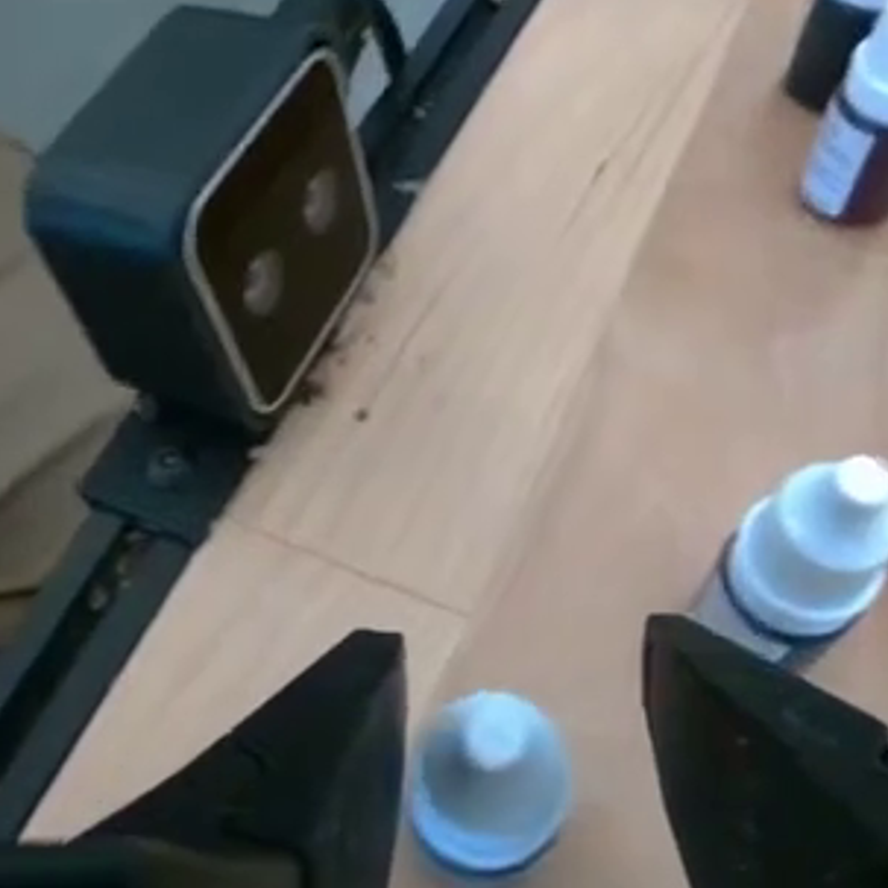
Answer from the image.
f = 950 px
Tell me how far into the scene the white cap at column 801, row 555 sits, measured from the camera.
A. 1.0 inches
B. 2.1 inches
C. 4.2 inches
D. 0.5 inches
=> C
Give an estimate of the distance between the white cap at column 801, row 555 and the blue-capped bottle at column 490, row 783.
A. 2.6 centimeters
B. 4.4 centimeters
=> B
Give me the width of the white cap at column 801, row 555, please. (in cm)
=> 1.7 centimeters
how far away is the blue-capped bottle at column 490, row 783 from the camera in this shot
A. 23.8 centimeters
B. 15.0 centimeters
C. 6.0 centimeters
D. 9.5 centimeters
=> D
